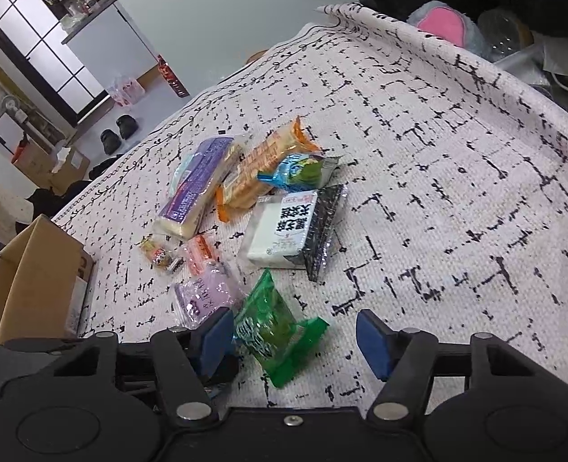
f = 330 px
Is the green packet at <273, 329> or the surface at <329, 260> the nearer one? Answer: the green packet at <273, 329>
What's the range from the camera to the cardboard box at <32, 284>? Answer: approx. 28.6 centimetres
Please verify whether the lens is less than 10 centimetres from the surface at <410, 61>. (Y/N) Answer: N
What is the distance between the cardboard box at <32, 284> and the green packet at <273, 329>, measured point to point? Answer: approx. 28.7 centimetres
